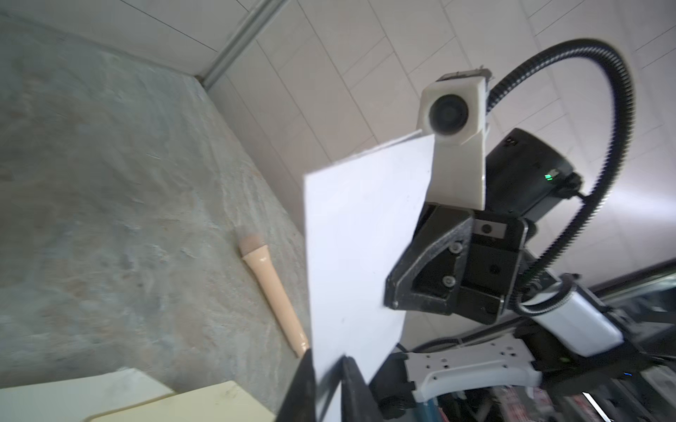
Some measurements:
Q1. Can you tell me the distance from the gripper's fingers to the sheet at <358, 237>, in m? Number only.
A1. 0.053

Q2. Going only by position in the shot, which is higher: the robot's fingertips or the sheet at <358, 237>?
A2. the sheet at <358, 237>

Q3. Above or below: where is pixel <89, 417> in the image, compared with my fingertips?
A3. below

